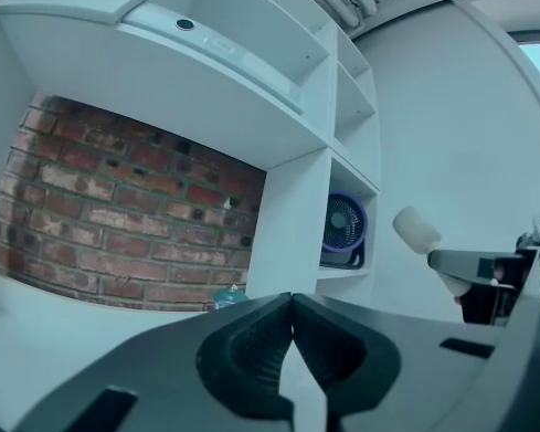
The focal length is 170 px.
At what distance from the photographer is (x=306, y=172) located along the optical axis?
0.358 metres

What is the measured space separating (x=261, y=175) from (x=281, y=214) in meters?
0.263

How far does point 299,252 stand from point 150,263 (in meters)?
0.400

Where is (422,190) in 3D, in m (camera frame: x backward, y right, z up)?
(-0.511, 0.616, 0.098)

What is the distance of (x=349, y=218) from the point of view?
392 mm

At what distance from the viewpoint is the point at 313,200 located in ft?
1.065

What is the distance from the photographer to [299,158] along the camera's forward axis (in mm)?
387

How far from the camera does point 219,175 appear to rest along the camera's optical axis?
522 millimetres

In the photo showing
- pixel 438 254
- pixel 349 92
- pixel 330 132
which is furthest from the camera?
pixel 349 92

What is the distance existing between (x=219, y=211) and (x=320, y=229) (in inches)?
13.42

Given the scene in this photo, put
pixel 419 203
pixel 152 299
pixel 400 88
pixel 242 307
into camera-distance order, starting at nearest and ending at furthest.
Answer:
1. pixel 242 307
2. pixel 152 299
3. pixel 419 203
4. pixel 400 88

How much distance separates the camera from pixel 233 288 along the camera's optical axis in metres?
0.346

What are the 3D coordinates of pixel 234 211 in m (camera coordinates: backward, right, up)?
(-0.554, -0.118, 0.014)

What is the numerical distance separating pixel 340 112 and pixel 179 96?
599 mm

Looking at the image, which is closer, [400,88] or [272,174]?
[272,174]

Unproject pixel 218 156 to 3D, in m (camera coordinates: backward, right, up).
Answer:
(-0.519, -0.171, 0.191)

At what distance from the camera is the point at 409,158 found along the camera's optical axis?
57.1 centimetres

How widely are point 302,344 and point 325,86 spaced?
1.608 ft

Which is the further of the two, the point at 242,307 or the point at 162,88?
the point at 162,88

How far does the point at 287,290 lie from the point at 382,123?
0.932 m

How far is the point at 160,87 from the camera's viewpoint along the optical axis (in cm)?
22.4

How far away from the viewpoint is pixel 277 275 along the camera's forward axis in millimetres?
368

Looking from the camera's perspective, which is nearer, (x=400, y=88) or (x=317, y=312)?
(x=317, y=312)
